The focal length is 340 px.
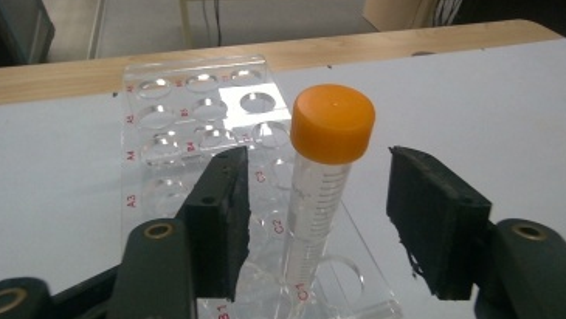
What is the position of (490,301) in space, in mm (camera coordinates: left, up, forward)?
(-45, -31, 71)

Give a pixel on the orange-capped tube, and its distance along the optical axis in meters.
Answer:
(321, 192), 0.094 meters

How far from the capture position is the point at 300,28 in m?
2.025

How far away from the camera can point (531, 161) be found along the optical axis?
0.853 ft

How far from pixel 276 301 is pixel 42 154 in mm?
215

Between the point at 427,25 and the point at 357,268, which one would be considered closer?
the point at 357,268

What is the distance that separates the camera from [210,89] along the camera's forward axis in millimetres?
177

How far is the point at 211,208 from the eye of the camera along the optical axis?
73 mm

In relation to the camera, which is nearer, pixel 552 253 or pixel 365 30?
pixel 552 253

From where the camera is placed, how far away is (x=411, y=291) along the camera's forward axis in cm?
17.7

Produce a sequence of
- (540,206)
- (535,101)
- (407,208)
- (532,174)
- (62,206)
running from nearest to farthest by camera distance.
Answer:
(407,208)
(62,206)
(540,206)
(532,174)
(535,101)

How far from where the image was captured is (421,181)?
8.8cm

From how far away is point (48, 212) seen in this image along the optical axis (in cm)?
19.8

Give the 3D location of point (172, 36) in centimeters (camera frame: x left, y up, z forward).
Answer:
(60.6, 67.8, 187.4)

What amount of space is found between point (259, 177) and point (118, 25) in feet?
7.075

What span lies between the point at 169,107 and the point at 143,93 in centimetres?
1.8

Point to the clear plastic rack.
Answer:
(189, 123)

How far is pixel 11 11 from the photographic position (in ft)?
4.036

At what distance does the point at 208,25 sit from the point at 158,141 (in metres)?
1.929
